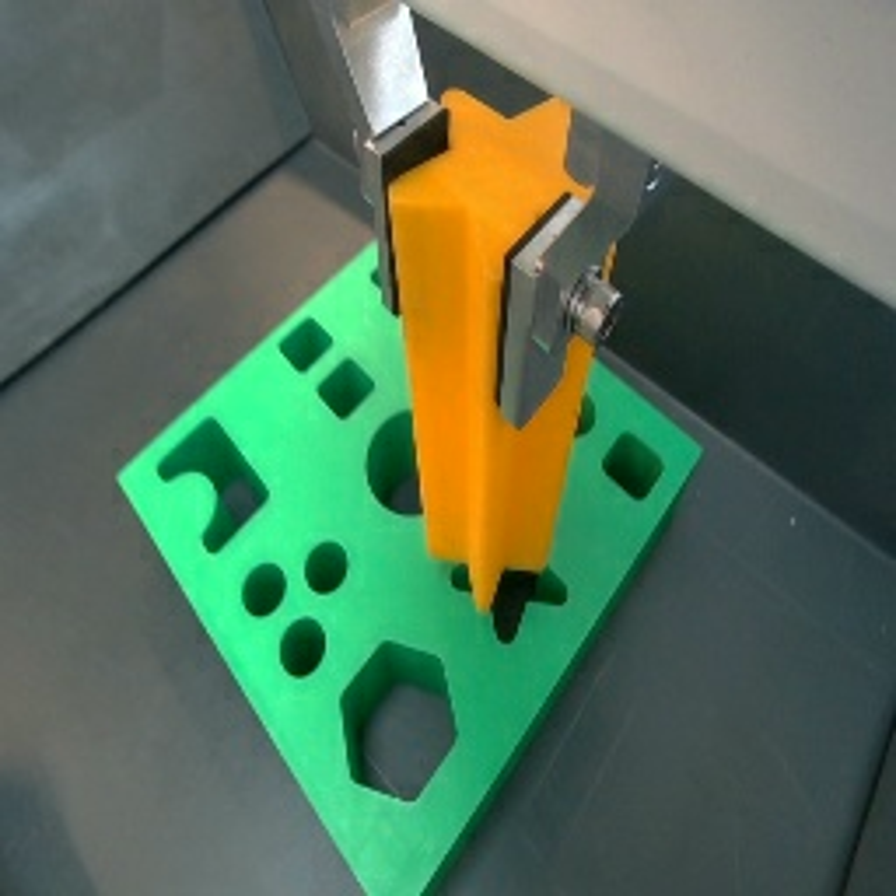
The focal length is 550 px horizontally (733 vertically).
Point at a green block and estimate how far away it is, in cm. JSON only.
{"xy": [267, 498], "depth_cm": 30.3}
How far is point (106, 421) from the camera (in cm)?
38.0
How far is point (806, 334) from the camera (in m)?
0.29
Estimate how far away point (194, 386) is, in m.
0.39
